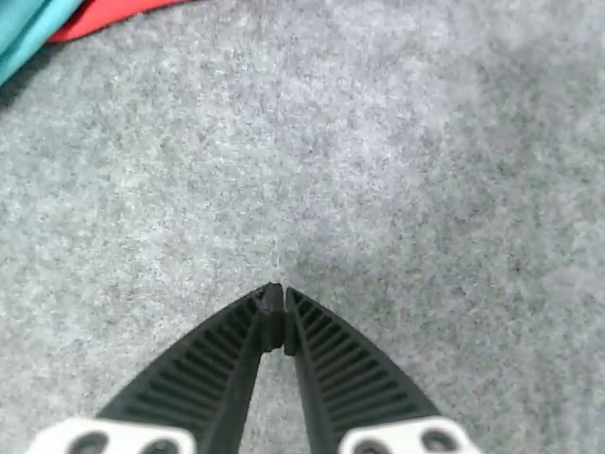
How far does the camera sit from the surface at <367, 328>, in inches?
5.4 inches
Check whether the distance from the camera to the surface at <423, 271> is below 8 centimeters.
Nope
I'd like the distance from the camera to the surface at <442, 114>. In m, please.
0.144 meters
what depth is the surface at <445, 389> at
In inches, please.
5.3 inches
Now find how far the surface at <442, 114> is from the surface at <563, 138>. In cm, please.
4.0 centimeters
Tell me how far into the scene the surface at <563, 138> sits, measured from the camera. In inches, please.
5.6 inches
